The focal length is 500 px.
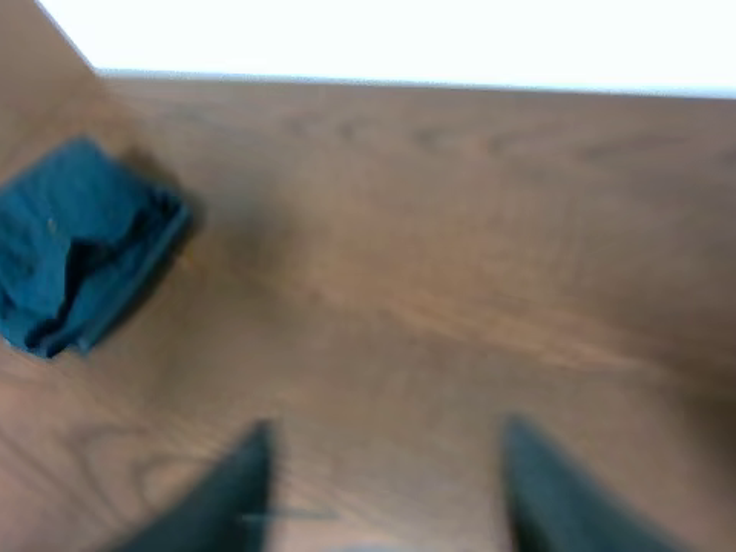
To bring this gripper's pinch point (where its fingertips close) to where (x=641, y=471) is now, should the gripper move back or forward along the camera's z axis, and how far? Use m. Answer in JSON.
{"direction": "forward", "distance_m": 0.266}

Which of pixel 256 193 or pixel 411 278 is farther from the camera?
pixel 256 193

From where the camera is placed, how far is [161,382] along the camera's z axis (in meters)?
0.531

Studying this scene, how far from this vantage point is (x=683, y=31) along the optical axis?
1.547 feet

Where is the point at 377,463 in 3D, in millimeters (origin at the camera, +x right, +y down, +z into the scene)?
(9, 159, 422)

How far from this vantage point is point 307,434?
17.87 inches

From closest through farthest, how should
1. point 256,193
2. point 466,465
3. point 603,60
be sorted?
point 466,465 < point 603,60 < point 256,193

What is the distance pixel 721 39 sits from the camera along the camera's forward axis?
46.4 cm

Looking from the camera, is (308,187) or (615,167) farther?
(308,187)

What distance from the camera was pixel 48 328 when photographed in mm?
532

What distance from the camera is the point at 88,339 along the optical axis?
1.843 ft

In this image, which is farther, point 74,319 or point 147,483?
point 74,319

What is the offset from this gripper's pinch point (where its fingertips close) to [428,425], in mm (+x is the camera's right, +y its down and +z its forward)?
(49, 94, 331)

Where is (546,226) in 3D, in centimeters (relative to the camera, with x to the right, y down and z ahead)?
(17.9, -5.0, 49.2)

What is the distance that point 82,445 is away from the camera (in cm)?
51.9

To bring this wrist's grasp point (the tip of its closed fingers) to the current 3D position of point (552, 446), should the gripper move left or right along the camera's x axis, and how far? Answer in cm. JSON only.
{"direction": "right", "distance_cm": 14.3}

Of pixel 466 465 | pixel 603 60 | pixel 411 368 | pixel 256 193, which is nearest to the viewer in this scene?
pixel 466 465

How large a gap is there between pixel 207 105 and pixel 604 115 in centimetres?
57.3

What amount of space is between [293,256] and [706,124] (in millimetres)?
459

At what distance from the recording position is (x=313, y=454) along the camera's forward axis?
44.3cm

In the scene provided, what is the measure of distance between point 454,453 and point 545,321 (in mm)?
142

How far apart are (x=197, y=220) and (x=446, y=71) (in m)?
0.372

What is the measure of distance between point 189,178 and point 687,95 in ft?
2.042

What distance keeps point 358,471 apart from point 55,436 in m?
0.340

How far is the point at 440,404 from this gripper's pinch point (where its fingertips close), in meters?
0.351

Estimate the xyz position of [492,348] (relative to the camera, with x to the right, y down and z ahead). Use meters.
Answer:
(0.113, 0.065, 0.444)

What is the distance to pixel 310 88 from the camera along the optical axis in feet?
2.380
